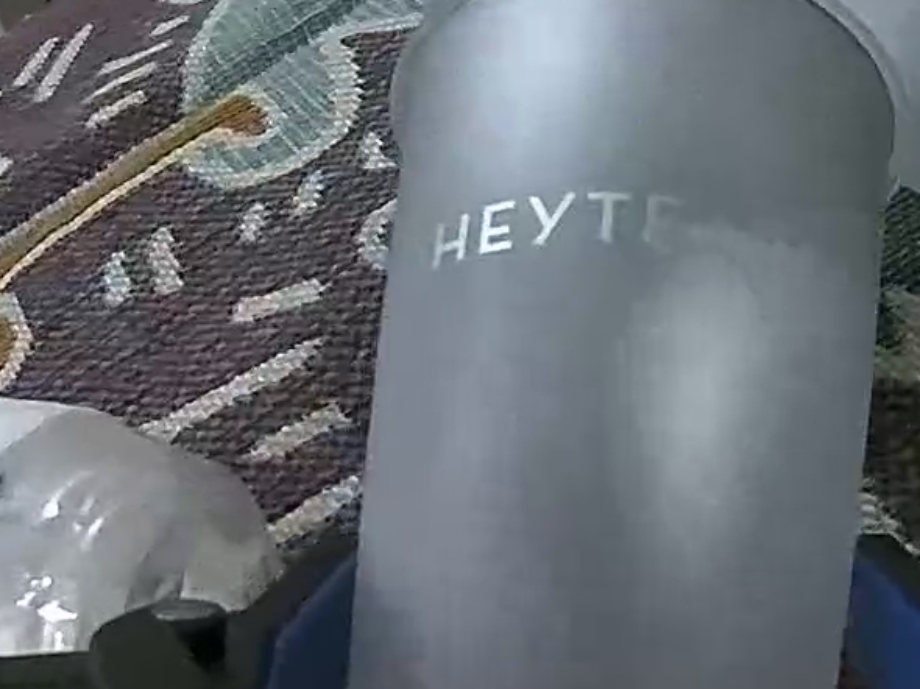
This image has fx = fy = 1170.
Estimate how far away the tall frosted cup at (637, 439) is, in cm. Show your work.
Actual size: about 5.6 cm
Opposite edges: (373, 419), (861, 456)
Apparent size = sqrt((861 - 373)^2 + (456 - 419)^2) = 489 px
Distance from the camera = focal length * actual size / apparent size = 1170 * 5.6 / 489 = 13.4 cm
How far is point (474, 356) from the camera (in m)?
0.127
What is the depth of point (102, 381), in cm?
24.7
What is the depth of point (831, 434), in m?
0.125
